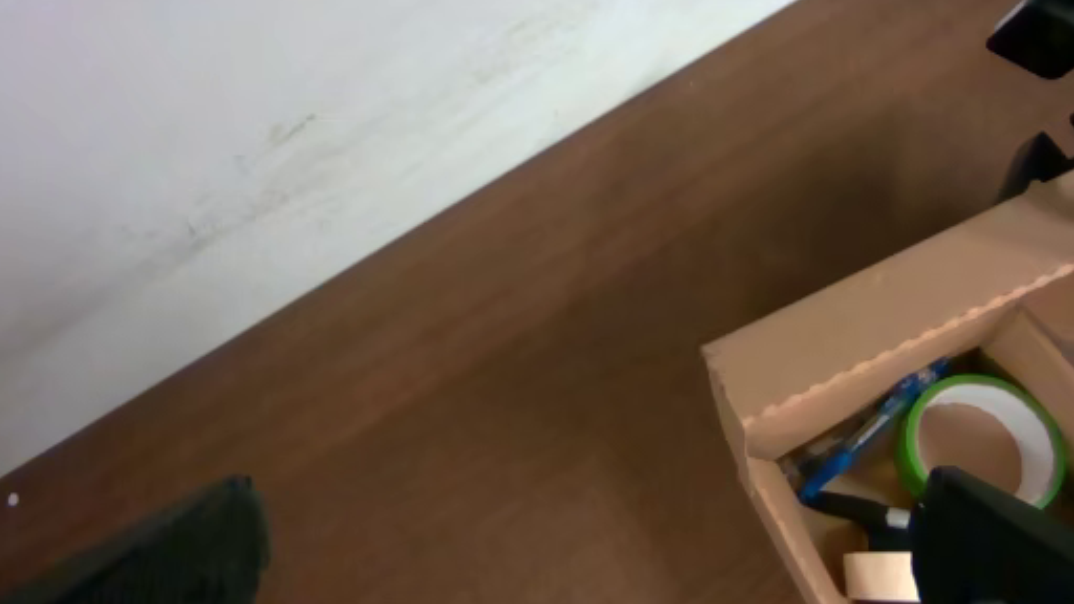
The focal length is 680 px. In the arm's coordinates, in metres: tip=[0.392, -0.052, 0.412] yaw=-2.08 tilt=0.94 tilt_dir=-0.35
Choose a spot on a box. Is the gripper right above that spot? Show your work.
Box: pixel (1003, 284)
Where the gripper would land: (720, 586)
Gap right in the image ≈ 0.152 m
Gap up in the image ≈ 0.127 m
Image right, in the arm's axes = (cos(yaw), sin(yaw)) = (cos(-2.08), sin(-2.08)) = (-0.487, -0.873)
Image up, in the arm's axes = (-sin(yaw), cos(yaw)) = (0.873, -0.487)
Move = gap right × image right + gap up × image up = 0.152 × (-0.487, -0.873) + 0.127 × (0.873, -0.487) = (0.037, -0.195) m
Goal = tip + move = (0.392, -0.052) + (0.037, -0.195) = (0.429, -0.247) m
Distance to move = √(0.037² + (-0.195)²) = 0.198 m
Lined up (within 0.02 m)? 0.198 ≥ 0.02, so no
